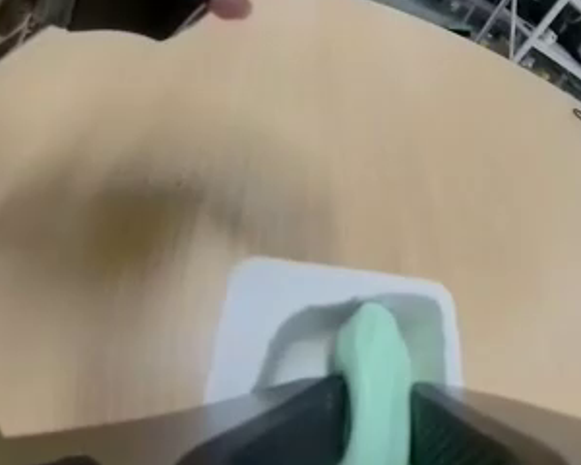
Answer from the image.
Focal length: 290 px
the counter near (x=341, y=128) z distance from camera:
249 millimeters
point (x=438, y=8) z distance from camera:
2036 millimeters
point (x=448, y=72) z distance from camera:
345 millimeters
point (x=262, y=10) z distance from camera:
347 millimeters
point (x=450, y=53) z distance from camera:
381 millimeters
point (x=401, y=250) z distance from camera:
194 millimeters
